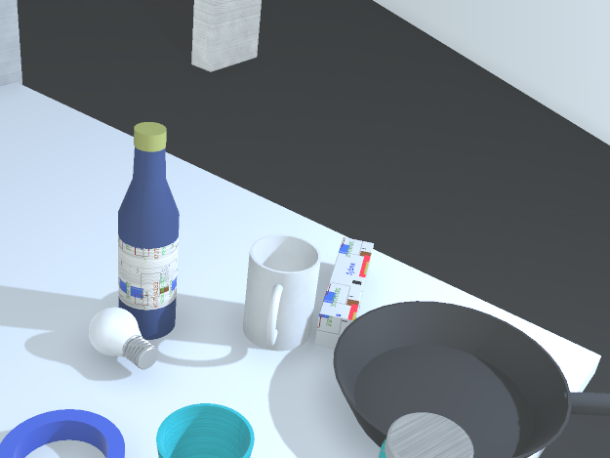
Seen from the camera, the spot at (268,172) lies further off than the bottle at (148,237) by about 1.991 meters.
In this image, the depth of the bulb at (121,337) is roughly 0.826 meters.
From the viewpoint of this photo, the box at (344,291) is 0.923 meters away.
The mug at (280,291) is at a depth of 0.837 meters.
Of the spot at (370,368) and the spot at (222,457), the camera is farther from the spot at (370,368).
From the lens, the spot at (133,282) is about 0.848 meters away.
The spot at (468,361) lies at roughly 0.903 meters from the camera.
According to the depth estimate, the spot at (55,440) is 0.750 meters from the camera.
